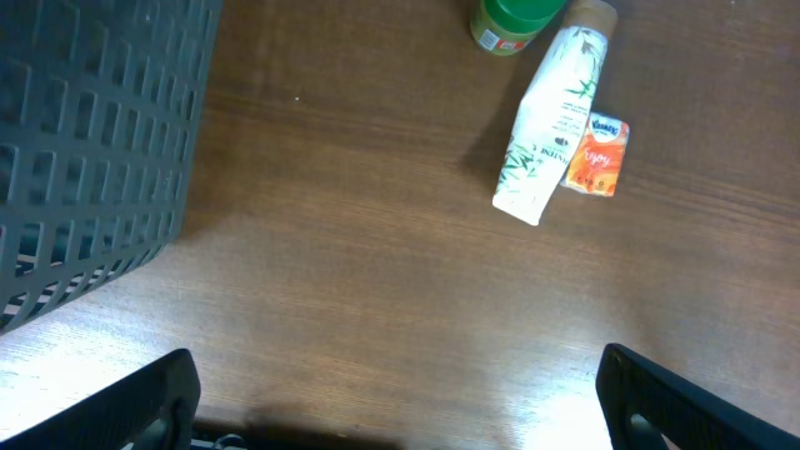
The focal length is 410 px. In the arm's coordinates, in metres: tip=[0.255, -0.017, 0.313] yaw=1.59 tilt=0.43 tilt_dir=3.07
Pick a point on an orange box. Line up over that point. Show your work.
Orange box: pixel (593, 173)
Spot straight below the gripper: (387, 250)
Offset right in the image ≈ 0.203 m
Offset up in the image ≈ 0.080 m
Image right, in the arm's axes = (cos(yaw), sin(yaw)) = (cos(1.59), sin(1.59)) = (-0.019, 1.000)
Image up, in the arm's axes = (-sin(yaw), cos(yaw)) = (-1.000, -0.019)
Move = offset right × image right + offset up × image up = 0.203 × (-0.019, 1.000) + 0.080 × (-1.000, -0.019) = (-0.084, 0.201) m
New position = tip + move = (0.255, -0.017) + (-0.084, 0.201) = (0.171, 0.184) m
Distance to move = √((-0.084)² + 0.201²) = 0.218 m
Lined up to begin with (within 0.02 m)? 0.218 ≥ 0.02, so no
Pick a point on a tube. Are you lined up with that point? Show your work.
Tube: pixel (559, 94)
Spot straight below the gripper: (387, 250)
Offset right in the image ≈ 0.162 m
Offset up in the image ≈ 0.153 m
Image right, in the arm's axes = (cos(yaw), sin(yaw)) = (cos(1.59), sin(1.59)) = (-0.019, 1.000)
Image up, in the arm's axes = (-sin(yaw), cos(yaw)) = (-1.000, -0.019)
Move = offset right × image right + offset up × image up = 0.162 × (-0.019, 1.000) + 0.153 × (-1.000, -0.019) = (-0.156, 0.159) m
New position = tip + move = (0.255, -0.017) + (-0.156, 0.159) = (0.099, 0.142) m
Distance to move = √((-0.156)² + 0.159²) = 0.223 m
Lined up (within 0.02 m)? 0.223 ≥ 0.02, so no
